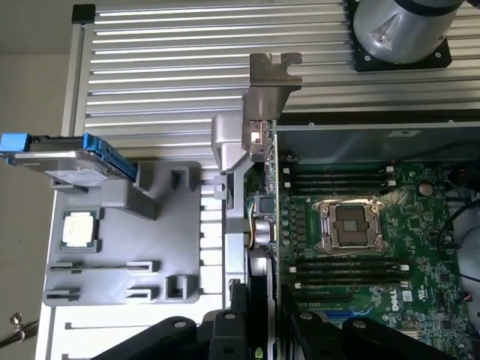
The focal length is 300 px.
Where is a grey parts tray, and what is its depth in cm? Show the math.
Pixel: (139, 259)
Endpoints: (51, 235), (199, 231)
Span in the image = √((199 − 51)² + (235 − 231)²) = 148 px
Actual span ≈ 21.6 cm
Distance = focal length × actual span / span in the image = 300 × 21.6 / 148 = 43.8 cm
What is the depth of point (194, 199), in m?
0.442
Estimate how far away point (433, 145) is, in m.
0.367
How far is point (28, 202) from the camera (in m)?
1.315
